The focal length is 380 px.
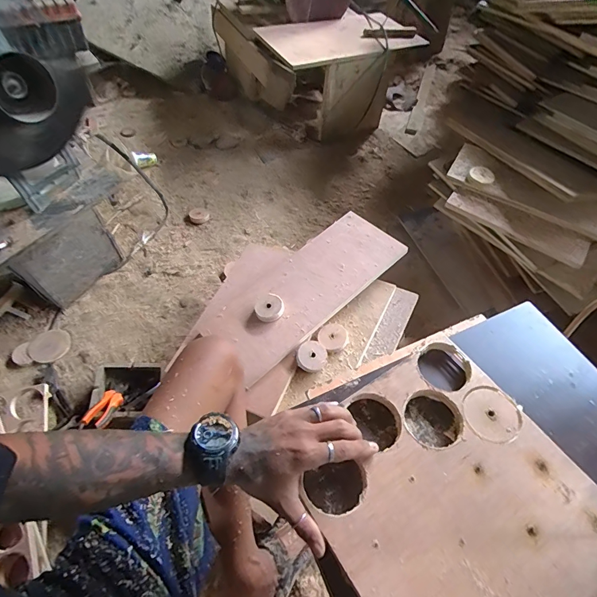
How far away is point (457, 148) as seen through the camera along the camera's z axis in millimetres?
1081

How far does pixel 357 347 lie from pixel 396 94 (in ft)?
4.83

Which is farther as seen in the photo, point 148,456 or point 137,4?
point 137,4

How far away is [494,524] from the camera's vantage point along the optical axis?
1.235 ft

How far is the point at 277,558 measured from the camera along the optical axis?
0.67 meters

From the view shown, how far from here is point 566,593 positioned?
1.142ft

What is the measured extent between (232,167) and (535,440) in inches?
52.36

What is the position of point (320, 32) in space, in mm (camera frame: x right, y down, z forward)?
(77, -949, 1350)

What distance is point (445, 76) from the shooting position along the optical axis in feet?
6.30

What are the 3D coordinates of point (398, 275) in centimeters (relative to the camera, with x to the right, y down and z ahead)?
(29.7, -6.9, 112.7)

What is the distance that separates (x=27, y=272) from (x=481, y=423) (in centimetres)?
106.2

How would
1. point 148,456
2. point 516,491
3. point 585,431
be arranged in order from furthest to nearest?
point 585,431 > point 516,491 > point 148,456

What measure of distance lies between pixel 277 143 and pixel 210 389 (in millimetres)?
1220

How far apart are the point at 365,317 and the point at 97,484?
0.63 m

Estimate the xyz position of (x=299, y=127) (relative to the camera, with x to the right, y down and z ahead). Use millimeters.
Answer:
(6, -709, 1565)

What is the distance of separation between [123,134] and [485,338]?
170.2 centimetres

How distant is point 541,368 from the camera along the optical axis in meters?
0.50

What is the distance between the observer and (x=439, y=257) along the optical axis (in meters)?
1.20

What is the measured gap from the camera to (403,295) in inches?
35.20

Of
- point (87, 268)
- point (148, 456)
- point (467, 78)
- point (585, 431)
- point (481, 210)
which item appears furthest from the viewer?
point (467, 78)

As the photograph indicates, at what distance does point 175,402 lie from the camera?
542 mm

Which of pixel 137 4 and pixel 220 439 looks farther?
pixel 137 4

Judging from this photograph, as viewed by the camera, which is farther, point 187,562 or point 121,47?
point 121,47
